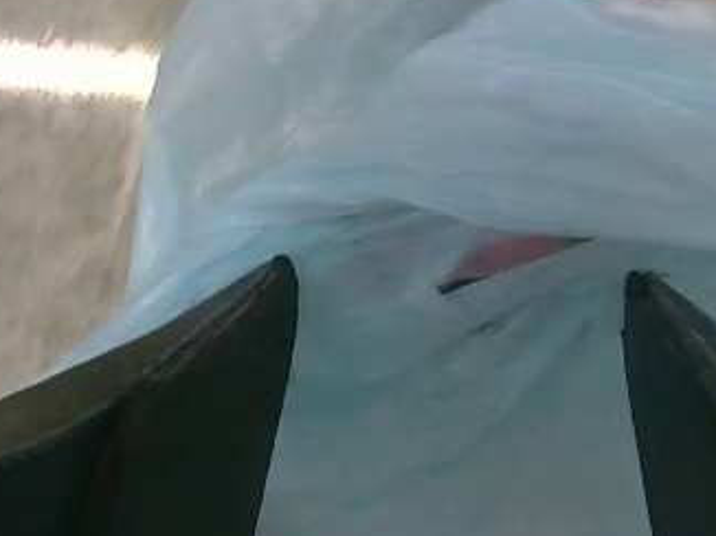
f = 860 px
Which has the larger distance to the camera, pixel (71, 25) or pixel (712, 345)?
pixel (71, 25)
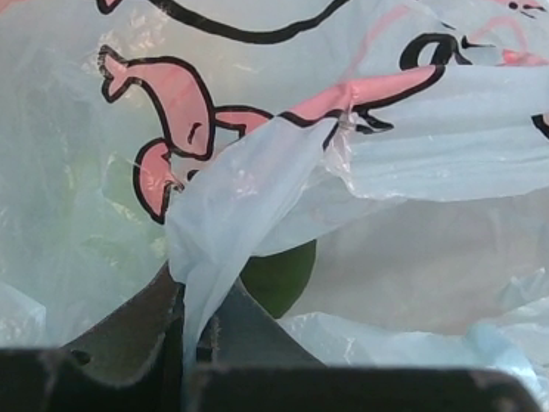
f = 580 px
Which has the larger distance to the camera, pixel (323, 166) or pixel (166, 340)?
pixel (323, 166)
